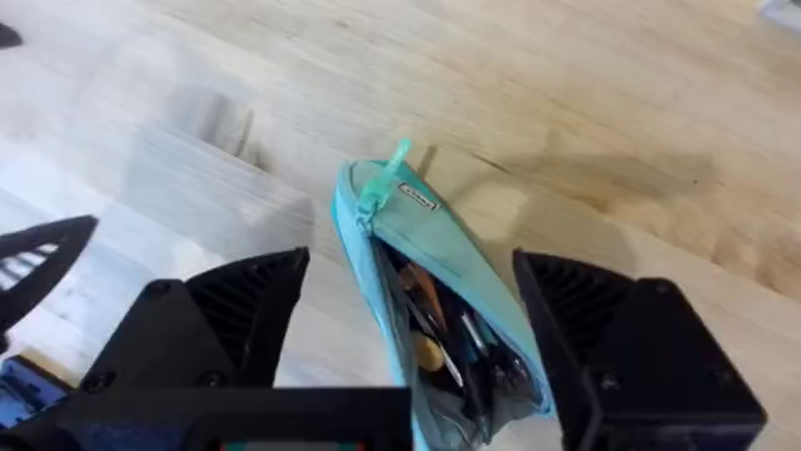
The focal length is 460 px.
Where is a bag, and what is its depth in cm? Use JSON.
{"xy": [398, 229], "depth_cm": 30.0}
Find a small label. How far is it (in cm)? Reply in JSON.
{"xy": [409, 192], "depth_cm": 35.0}
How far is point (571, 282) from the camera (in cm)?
13.4
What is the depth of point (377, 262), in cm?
30.6
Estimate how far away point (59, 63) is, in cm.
45.3
